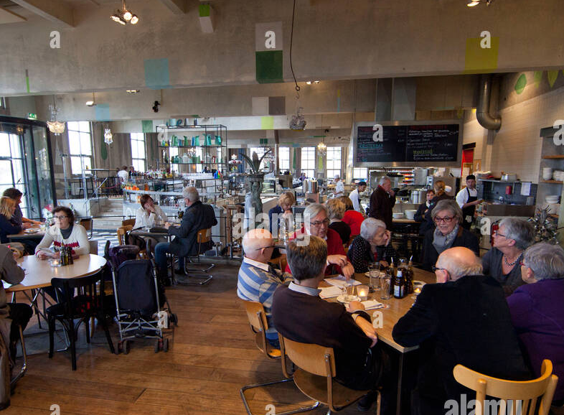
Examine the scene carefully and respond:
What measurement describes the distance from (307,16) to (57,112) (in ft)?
31.0

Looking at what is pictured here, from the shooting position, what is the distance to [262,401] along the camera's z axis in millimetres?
2758

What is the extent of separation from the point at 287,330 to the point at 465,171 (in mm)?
10039

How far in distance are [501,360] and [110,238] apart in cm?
936

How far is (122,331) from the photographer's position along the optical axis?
364cm

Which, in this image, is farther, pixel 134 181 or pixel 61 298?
pixel 134 181

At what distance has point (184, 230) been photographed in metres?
5.53

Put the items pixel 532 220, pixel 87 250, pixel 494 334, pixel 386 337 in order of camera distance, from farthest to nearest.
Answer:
1. pixel 532 220
2. pixel 87 250
3. pixel 386 337
4. pixel 494 334

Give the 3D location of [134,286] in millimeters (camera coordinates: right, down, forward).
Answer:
(-1345, 731, 3508)

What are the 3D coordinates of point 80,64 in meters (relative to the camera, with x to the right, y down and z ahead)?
(-3.14, -2.16, 6.42)

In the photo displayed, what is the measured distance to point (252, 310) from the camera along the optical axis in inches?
97.4

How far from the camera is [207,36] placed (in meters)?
6.07

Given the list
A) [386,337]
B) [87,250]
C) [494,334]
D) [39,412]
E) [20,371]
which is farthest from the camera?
[87,250]

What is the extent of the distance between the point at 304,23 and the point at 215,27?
1284 millimetres

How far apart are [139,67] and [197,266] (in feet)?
10.6

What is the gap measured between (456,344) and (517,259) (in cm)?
154

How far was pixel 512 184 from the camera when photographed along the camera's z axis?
805 centimetres

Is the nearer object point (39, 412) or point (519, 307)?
point (519, 307)

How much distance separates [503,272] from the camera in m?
3.08

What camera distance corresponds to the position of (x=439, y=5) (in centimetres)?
550

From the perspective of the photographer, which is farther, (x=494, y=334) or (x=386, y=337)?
(x=386, y=337)

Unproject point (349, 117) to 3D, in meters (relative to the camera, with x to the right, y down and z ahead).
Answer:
(2.25, -2.89, 13.87)

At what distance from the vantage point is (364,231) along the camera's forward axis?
3.65m
